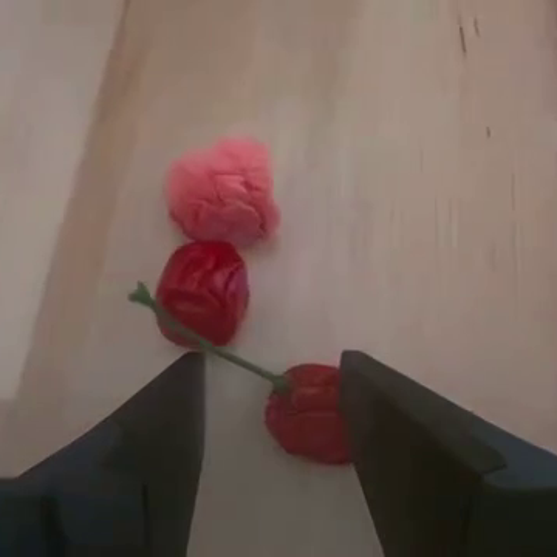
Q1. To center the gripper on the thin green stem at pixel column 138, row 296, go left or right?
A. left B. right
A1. A. left

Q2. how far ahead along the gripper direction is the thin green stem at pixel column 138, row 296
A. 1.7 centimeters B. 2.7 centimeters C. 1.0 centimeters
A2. B. 2.7 centimeters

